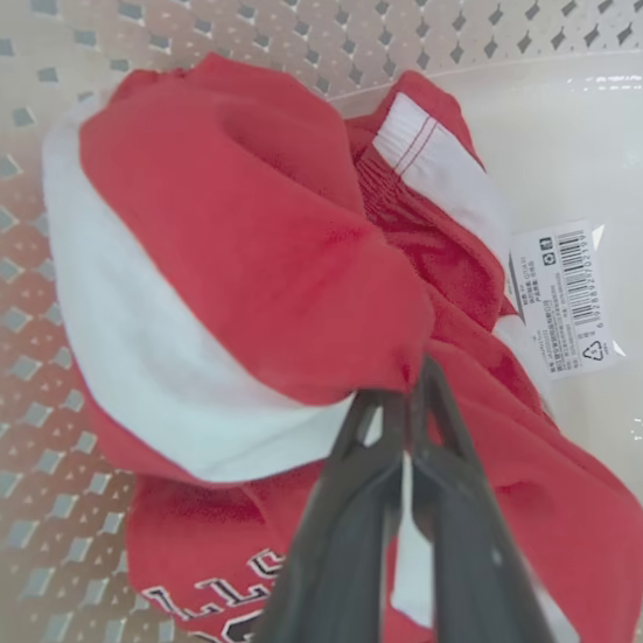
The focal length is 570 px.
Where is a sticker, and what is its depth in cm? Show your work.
Pixel: (567, 298)
Edges: (551, 229), (576, 373)
Size in the image = √((576 − 551)² + (373 − 229)²) = 146 px
True size ≈ 6.4 cm
Distance from the camera = focal length × true size / size in the image = 570 × 6.4 / 146 = 25.0 cm
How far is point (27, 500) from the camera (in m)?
0.13
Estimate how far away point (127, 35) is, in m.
0.15
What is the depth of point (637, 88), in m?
0.24
